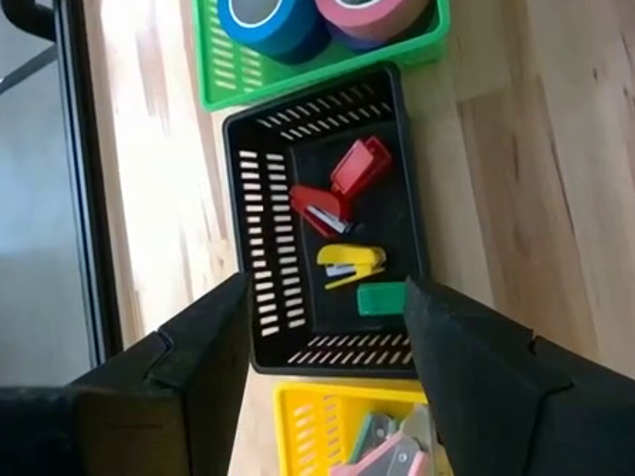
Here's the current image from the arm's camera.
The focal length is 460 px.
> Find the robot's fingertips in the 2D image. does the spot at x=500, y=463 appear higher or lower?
In the 2D image, the spot at x=500, y=463 appears lower than the robot's fingertips.
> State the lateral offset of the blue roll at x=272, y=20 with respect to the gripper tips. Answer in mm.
21 millimeters to the left.
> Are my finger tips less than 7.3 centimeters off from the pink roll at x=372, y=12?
No.
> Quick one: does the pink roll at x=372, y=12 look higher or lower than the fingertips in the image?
The pink roll at x=372, y=12 is higher in the image.
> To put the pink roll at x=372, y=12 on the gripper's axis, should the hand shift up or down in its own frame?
Shift up.
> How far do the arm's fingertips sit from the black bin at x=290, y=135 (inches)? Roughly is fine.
Something like 8 inches.
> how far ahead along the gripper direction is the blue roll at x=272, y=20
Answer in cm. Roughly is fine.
19 centimeters more.
